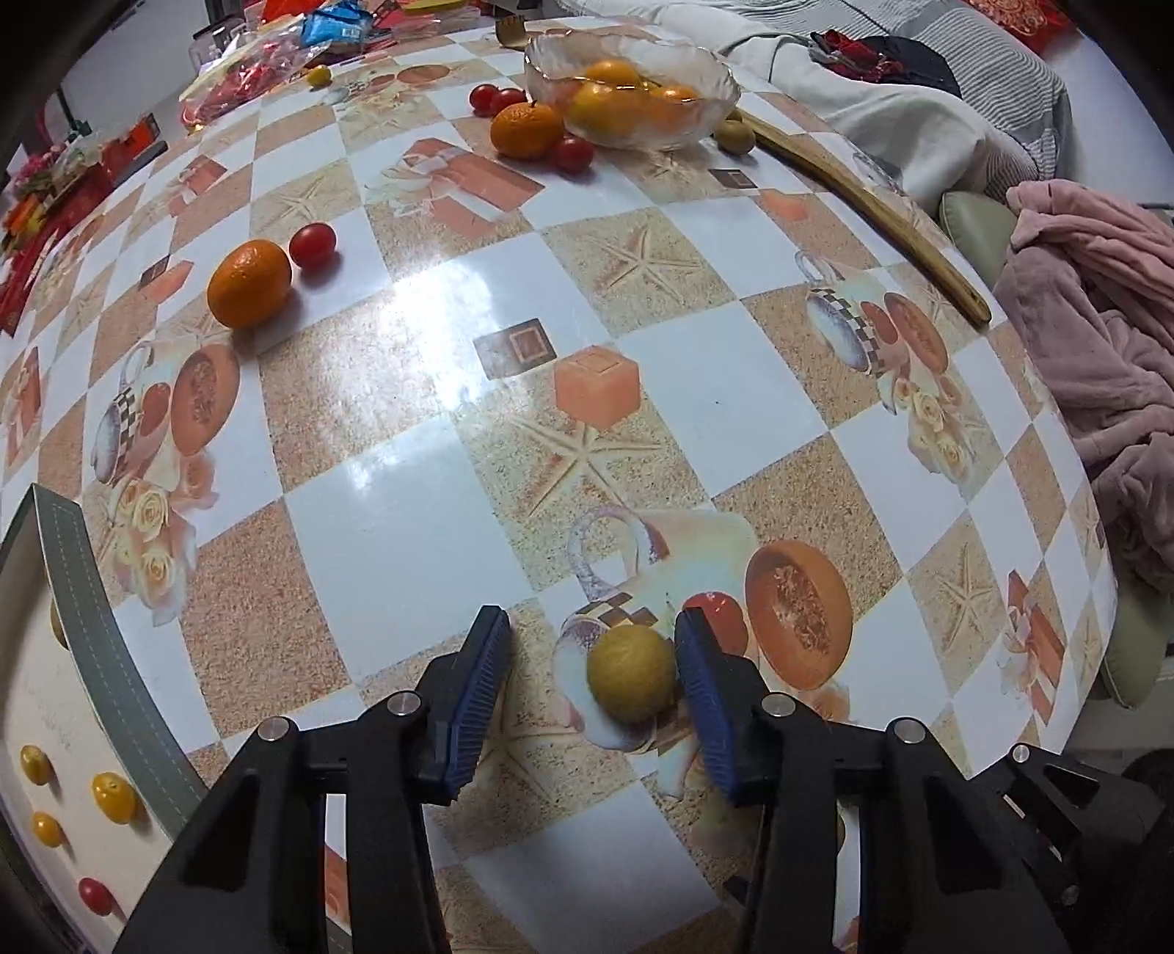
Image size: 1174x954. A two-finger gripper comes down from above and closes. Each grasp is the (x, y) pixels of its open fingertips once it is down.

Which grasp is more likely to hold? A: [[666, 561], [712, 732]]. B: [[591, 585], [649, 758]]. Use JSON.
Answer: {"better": "B", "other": "misses"}

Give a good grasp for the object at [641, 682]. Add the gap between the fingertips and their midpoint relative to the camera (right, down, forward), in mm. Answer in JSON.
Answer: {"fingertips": [[553, 699], [691, 647]], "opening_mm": 43, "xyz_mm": [9, 49, 123]}

